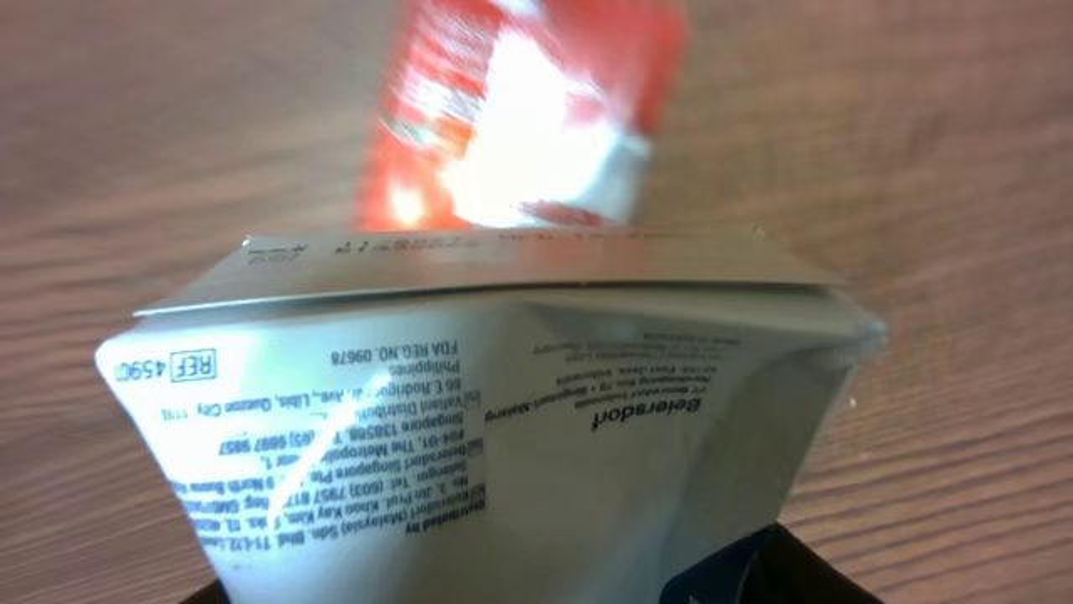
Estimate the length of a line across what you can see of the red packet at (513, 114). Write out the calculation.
Actual span ≈ 7.1 cm
Opposite edges: (381, 114), (658, 114)
Apparent span = 658 - 381 = 277 px
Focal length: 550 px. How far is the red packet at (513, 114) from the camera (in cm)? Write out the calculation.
Depth = focal length * actual span / apparent span = 550 * 7.1 / 277 = 14.1 cm
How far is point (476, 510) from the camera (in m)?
0.061
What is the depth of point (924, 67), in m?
0.166
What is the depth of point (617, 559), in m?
0.067
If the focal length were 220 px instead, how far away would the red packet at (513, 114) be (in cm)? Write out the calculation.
Depth = focal length * actual span / apparent span = 220 * 7.1 / 277 = 5.6 cm
